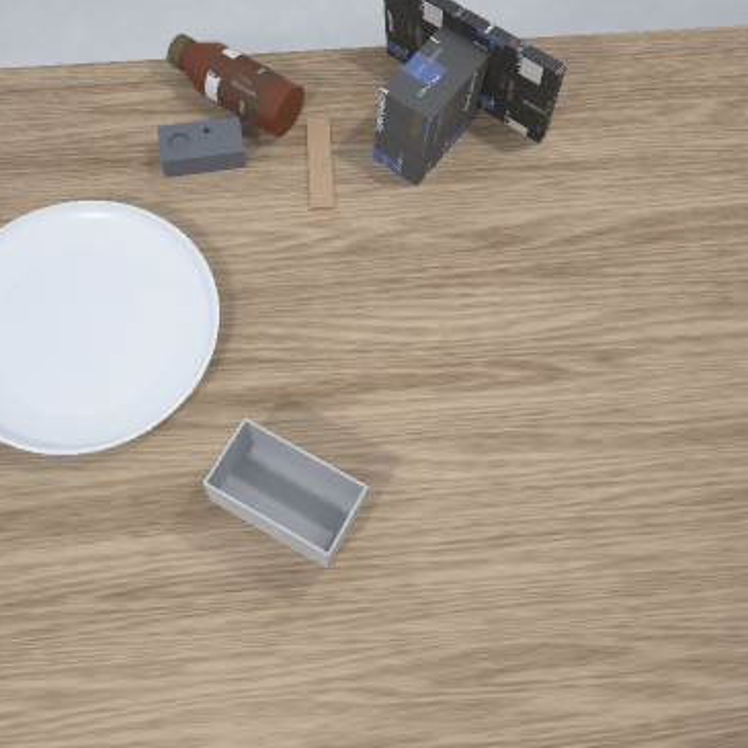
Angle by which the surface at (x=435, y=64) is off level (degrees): 0
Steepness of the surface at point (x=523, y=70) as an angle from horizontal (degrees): 78
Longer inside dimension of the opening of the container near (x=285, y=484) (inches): 3.8
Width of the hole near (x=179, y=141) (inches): 0.7
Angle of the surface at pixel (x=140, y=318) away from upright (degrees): 90
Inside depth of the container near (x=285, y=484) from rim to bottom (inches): 2.0
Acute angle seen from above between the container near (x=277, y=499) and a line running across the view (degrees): 28
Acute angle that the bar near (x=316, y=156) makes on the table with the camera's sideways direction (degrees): 86
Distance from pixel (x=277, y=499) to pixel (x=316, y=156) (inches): 12.2
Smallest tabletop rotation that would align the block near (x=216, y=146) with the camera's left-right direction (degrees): 11
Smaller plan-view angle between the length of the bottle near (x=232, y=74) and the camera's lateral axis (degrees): 33
